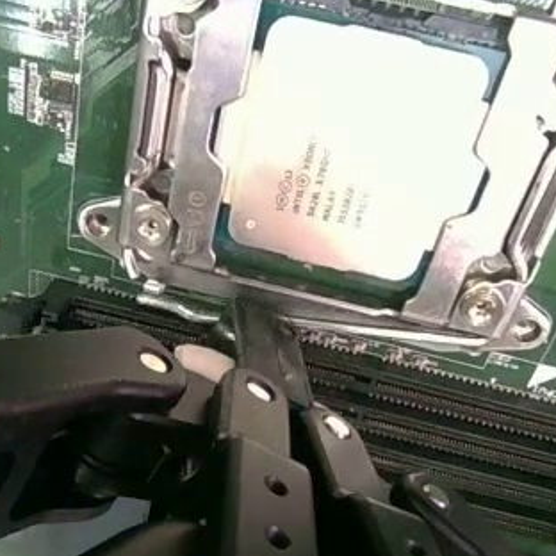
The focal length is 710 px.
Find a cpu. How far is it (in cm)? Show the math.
Pixel: (359, 143)
Opposite edges: (230, 118), (479, 181)
Size in pixels = √((479 − 230)² + (181 − 118)²) = 257 px
True size ≈ 4.8 cm
Depth = focal length × true size ÷ size in pixels = 710 × 4.8 ÷ 257 = 13.3 cm
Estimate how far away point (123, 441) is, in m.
0.107
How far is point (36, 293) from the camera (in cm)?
16.9
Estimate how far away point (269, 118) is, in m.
0.130
